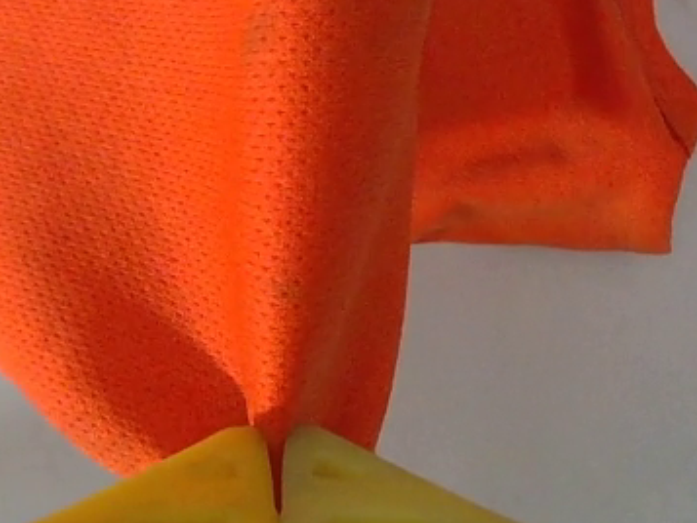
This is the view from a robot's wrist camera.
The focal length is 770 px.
**Please compare the surface at <608, 123> and the shirt at <135, 80> and say which is nearer to the camera.**
The nearer one is the shirt at <135, 80>.

**Find the depth of the surface at <580, 391>.**
About 9.7 in from the camera.

**What is the Euclidean distance between the shirt at <135, 80> and the surface at <178, 59>?**
~0.4 in

**I want to know how far the surface at <190, 231> is from the surface at <18, 157>.**
About 1.6 in, straight-line.

**Checking: how far is the surface at <178, 59> from my camera right now?**
The surface at <178, 59> sits about 4.5 in away.

**Compute the depth of the surface at <330, 256> in camera coordinates.**
3.8 in, roughly.

**How far is the surface at <190, 231> from me, looking through this camera?**
It's roughly 4.3 in from the lens.

